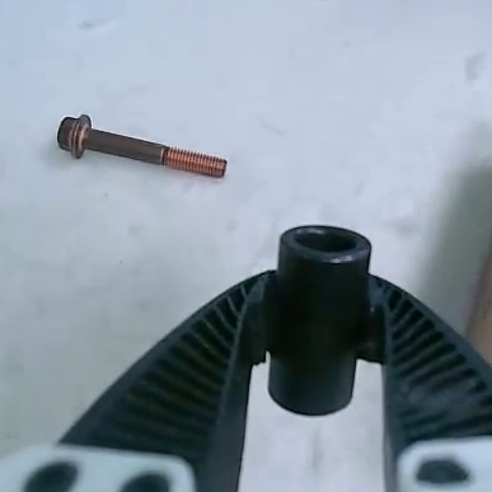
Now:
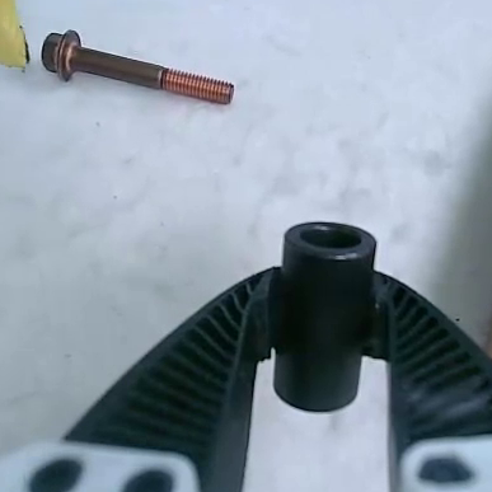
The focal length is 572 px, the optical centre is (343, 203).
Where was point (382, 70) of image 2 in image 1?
[358, 146]
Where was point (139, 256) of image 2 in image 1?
[141, 314]
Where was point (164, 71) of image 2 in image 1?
[166, 149]
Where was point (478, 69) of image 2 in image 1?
[443, 145]
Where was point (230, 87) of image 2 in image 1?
[224, 162]
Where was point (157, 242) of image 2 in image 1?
[157, 302]
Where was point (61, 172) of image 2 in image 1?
[72, 239]
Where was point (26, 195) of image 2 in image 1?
[40, 260]
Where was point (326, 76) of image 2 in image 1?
[308, 152]
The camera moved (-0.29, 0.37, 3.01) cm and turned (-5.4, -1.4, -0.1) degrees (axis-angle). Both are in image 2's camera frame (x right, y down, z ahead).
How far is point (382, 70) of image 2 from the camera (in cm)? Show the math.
Same point in image 1: (358, 146)
Lens distortion: small
Without the rotation = (358, 146) rotated by (5.4, 1.4, 0.1) degrees = (372, 91)
Shift in y = 91 - 70 = 21 px
Pixels from centre = 91 - 203 = -112 px
Depth = (focal length * move down - pixels from centre * move ahead) / shift = (572 * 0.37 - (-112) * 3.01) / 21 = (211.64 - (-337.12)) / 21 = 548.76 / 21 = 26.1 cm
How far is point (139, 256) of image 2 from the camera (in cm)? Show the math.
Same point in image 1: (141, 314)
Lens distortion: small
Without the rotation = (141, 314) rotated by (5.4, 1.4, 0.1) degrees = (159, 258)
Shift in x = 159 - 139 = 20 px
Pixels from centre = 159 - 343 = -184 px
Depth = (focal length * move right - pixels from centre * move ahead) / shift = (572 * (-0.29) - (-184) * 3.01) / 20 = (-165.88 - (-553.84)) / 20 = 387.96 / 20 = 19.4 cm
